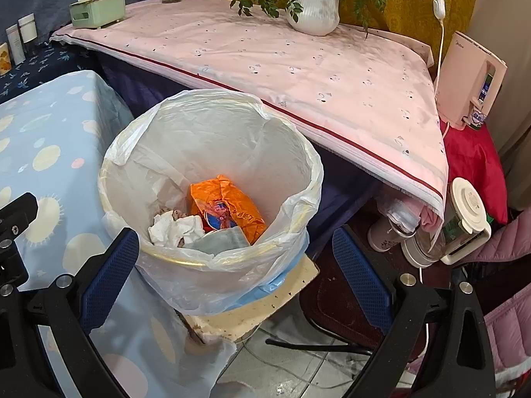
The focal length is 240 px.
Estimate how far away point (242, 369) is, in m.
0.63
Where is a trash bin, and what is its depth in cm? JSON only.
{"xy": [212, 197], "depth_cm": 42.6}
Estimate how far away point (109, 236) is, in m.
0.20
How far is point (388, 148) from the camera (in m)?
0.26
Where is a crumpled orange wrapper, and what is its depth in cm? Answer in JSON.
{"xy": [231, 205], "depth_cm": 41.3}
